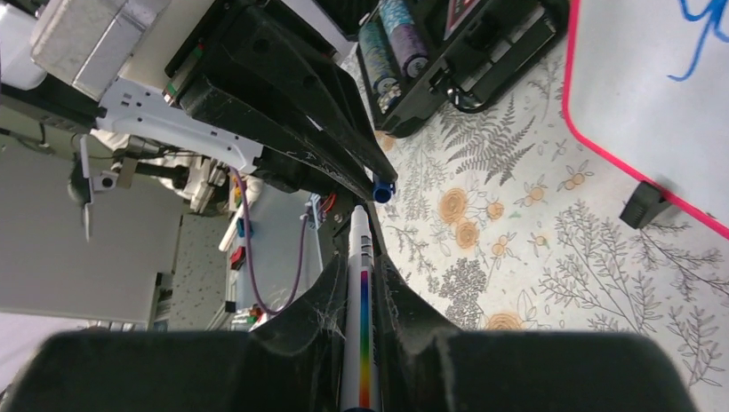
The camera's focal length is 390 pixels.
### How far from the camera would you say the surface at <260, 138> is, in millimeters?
207 millimeters.

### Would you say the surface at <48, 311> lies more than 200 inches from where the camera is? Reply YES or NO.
NO.

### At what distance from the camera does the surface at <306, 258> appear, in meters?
0.672 meters.

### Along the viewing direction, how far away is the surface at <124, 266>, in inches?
85.2 inches.

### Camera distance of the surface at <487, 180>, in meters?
0.389 meters.

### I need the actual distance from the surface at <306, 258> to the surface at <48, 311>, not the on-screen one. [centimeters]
196.2 centimeters.

